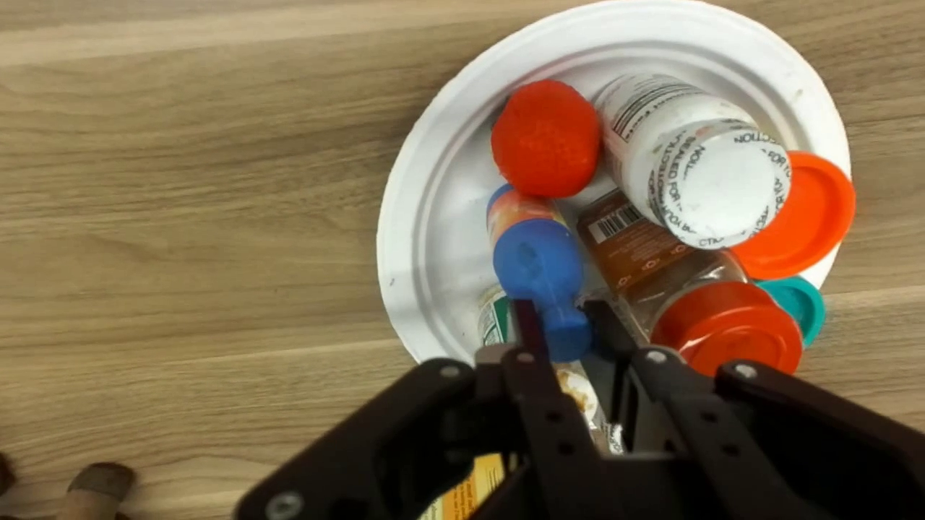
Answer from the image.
Input: Which direction in the image, down or up, should the round orange plushie be moved toward the blue bottle?
a) down
b) up
Output: a
Input: Check this for me: is the round orange plushie narrower than 2 cm?
a) Yes
b) No
Output: b
